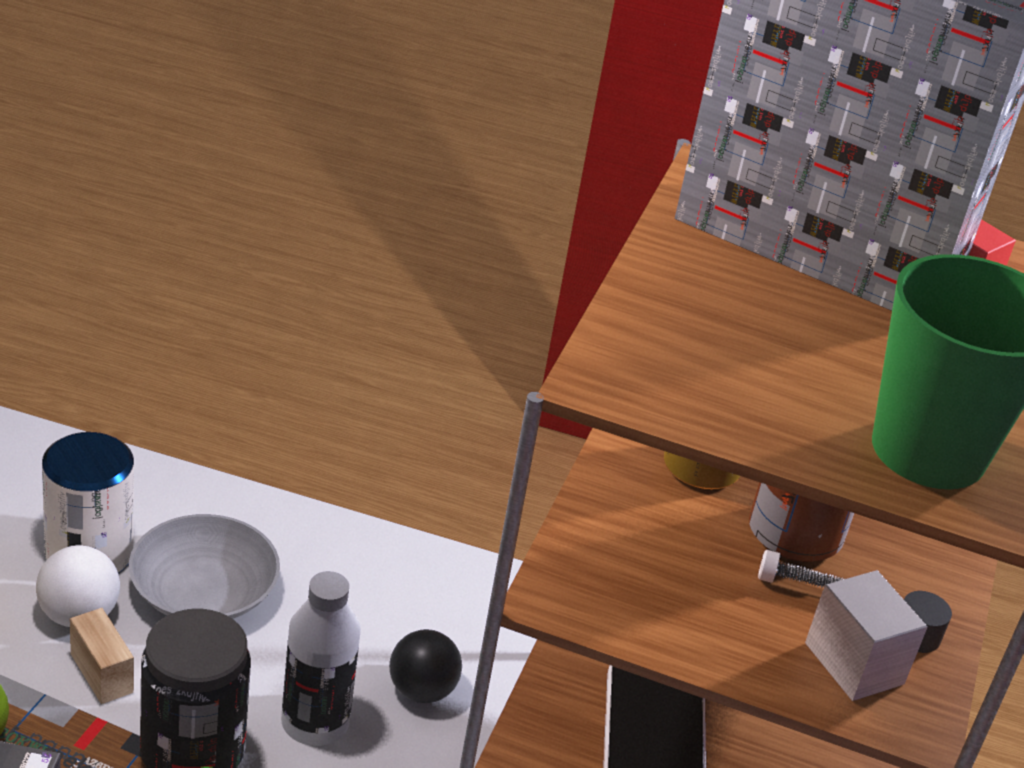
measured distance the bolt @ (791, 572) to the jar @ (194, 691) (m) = 0.45
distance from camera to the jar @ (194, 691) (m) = 1.25
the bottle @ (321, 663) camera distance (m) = 1.31
